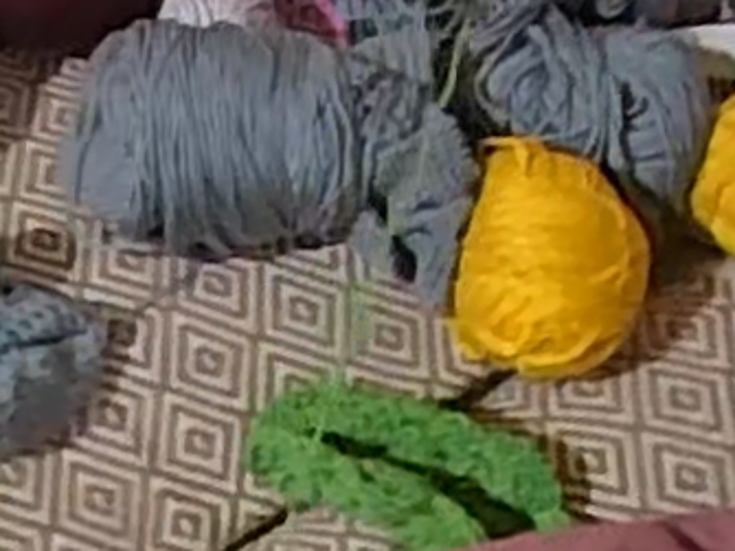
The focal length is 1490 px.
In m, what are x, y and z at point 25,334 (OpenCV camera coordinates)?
(-0.128, 0.023, 0.550)

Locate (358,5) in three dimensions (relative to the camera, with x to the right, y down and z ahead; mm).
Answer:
(-4, -121, 668)

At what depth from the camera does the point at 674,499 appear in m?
0.589

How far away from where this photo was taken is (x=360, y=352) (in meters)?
0.607

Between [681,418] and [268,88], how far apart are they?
20.0 cm

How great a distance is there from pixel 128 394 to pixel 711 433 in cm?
22.0

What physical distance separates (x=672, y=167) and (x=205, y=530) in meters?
0.238

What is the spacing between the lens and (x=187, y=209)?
0.570 m

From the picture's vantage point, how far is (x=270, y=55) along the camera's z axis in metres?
0.584

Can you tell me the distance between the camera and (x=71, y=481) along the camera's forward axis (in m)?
0.551

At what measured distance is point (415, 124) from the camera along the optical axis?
596 mm

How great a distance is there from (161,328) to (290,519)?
3.44 inches

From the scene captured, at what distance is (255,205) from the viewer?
0.577m

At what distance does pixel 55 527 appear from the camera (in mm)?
542

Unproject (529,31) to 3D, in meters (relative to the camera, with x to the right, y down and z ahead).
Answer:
(0.068, -0.104, 0.649)

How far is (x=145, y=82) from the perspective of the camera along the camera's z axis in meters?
0.571

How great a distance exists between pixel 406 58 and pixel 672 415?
173mm
